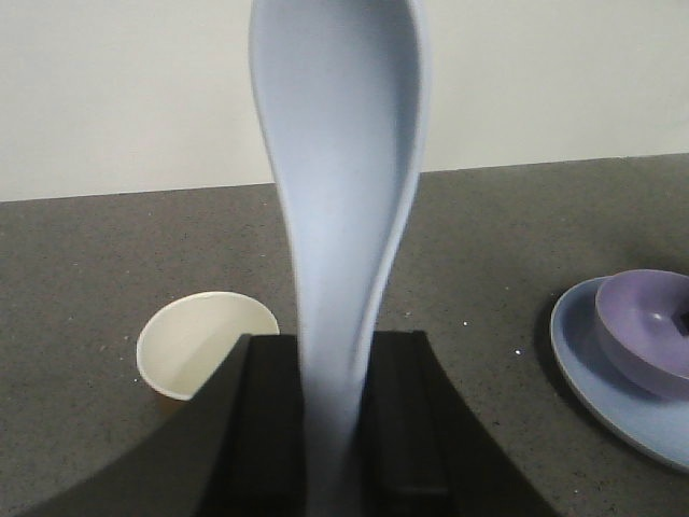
**Question:** Give me the direct distance from the spoon at (x=339, y=194) to the spot at pixel (x=600, y=374).
a) 45.2 centimetres b) 96.8 centimetres
**Answer:** a) 45.2 centimetres

**Question:** Check whether the distance from the camera to the spot at pixel (x=477, y=500) is below 9.4 centimetres.
a) Yes b) No
**Answer:** a) Yes

**Question:** Say which is nearer to the lens: the spot at pixel (x=446, y=309) or the spoon at (x=339, y=194).
a) the spoon at (x=339, y=194) b) the spot at pixel (x=446, y=309)
**Answer:** a) the spoon at (x=339, y=194)

**Question:** Could you check which is nearer to the camera, the spot at pixel (x=404, y=140) or the spot at pixel (x=121, y=141)?
a) the spot at pixel (x=121, y=141) b) the spot at pixel (x=404, y=140)
**Answer:** b) the spot at pixel (x=404, y=140)

**Question:** How much more distant than the spot at pixel (x=600, y=374) is the spot at pixel (x=278, y=262)?
a) 11.9 centimetres b) 19.0 centimetres c) 30.3 centimetres
**Answer:** a) 11.9 centimetres

**Question:** Please estimate how far the spot at pixel (x=477, y=500) lies from the spot at pixel (x=404, y=140).
a) 6.6 centimetres b) 19.9 centimetres c) 34.3 centimetres d) 11.5 centimetres
**Answer:** a) 6.6 centimetres

**Question:** Find the depth of the spot at pixel (x=66, y=52).
a) 20.9 centimetres b) 29.2 centimetres c) 40.9 centimetres d) 57.3 centimetres
**Answer:** d) 57.3 centimetres

**Question:** Next, the distance between the spot at pixel (x=278, y=262) and the spot at pixel (x=446, y=309).
a) 31.5 centimetres b) 18.9 centimetres
**Answer:** b) 18.9 centimetres

